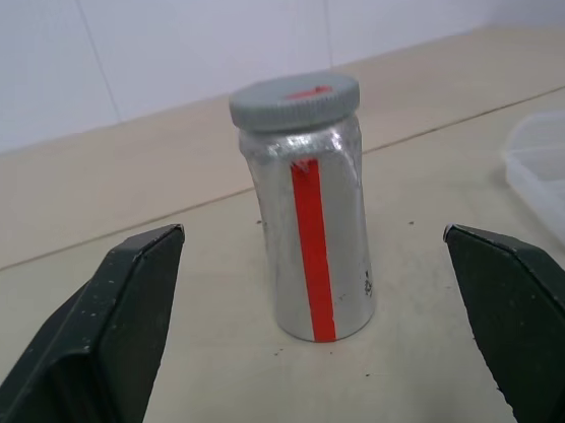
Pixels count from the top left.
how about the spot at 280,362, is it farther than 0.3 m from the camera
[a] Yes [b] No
[b] No

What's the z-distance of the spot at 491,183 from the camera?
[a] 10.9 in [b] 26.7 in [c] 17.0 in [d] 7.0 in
[a] 10.9 in

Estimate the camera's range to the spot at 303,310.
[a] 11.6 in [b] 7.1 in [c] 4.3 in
[b] 7.1 in

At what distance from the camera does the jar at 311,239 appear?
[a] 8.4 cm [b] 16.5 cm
[b] 16.5 cm

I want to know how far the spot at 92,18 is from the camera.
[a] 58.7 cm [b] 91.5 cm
[a] 58.7 cm

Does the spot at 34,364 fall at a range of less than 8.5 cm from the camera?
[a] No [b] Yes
[b] Yes

